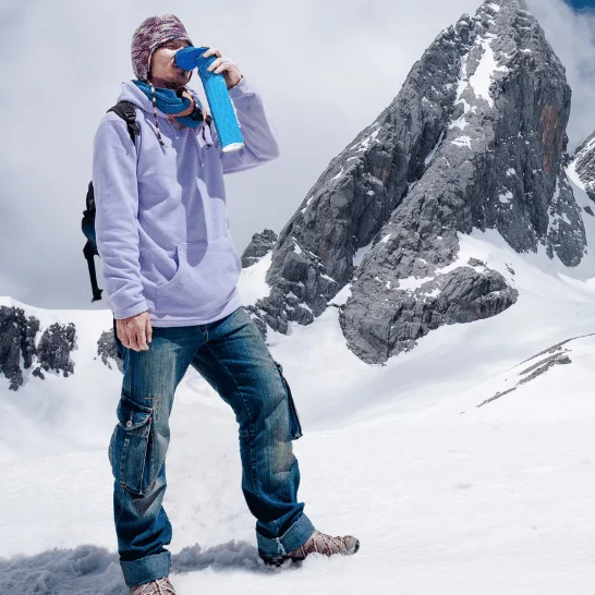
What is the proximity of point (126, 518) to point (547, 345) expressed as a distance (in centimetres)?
5964

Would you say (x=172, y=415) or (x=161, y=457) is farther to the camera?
(x=172, y=415)

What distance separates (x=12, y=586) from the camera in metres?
3.72

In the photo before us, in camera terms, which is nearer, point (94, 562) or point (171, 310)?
point (171, 310)

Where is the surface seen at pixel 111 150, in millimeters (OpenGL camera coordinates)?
(-914, 721, -3338)

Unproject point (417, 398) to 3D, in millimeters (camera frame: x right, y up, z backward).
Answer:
(10102, -8451, -58097)

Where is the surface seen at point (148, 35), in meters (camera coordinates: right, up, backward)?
(-0.80, 1.41, -3.63)

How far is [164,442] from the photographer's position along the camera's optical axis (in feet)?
11.2

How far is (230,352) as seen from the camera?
358 cm

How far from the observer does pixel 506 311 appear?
240ft

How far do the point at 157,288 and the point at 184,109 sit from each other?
97 centimetres

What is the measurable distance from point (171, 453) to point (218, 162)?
2.33 metres

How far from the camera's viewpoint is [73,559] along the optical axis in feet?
13.9

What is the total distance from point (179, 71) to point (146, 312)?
1.36 meters

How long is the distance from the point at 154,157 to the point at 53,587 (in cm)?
237

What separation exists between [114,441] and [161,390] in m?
0.35

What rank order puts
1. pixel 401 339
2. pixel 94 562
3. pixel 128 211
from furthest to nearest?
pixel 401 339, pixel 94 562, pixel 128 211

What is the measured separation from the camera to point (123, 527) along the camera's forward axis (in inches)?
132

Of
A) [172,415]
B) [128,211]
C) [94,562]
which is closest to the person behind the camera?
[128,211]

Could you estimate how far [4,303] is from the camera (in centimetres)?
7911

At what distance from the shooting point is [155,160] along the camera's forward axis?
11.4ft

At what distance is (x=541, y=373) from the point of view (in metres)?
15.4

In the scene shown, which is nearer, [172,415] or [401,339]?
[172,415]
